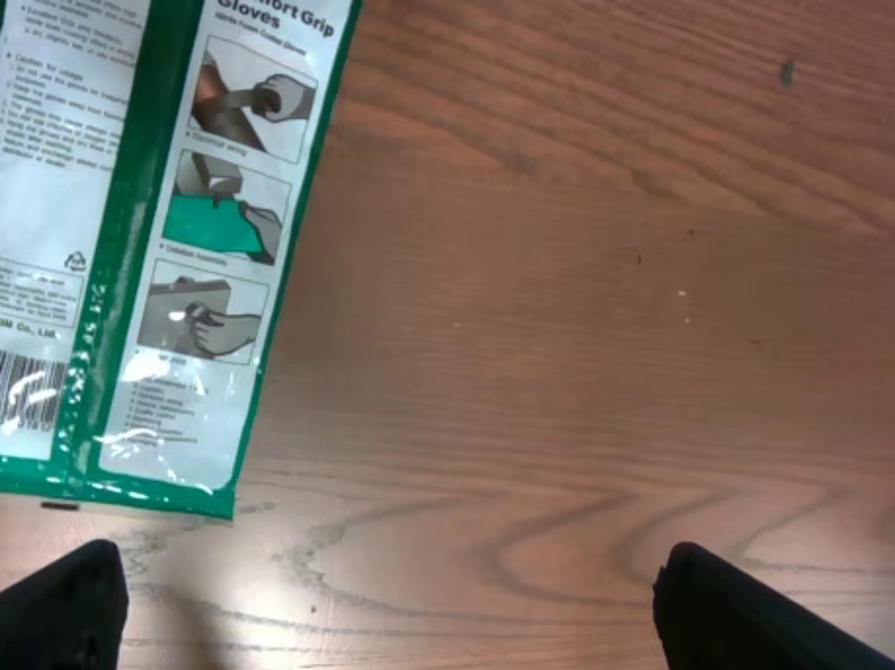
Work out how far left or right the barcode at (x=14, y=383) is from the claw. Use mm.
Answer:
left 156
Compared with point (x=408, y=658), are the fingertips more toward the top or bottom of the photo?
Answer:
top
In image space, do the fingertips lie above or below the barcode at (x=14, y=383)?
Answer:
below
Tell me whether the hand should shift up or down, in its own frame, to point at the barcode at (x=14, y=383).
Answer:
down
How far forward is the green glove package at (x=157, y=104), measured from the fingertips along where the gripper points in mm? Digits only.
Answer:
209
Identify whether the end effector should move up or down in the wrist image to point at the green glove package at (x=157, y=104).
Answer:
up
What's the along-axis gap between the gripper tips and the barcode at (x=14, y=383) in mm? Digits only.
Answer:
162
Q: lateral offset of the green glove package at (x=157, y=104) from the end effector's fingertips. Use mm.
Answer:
left 94
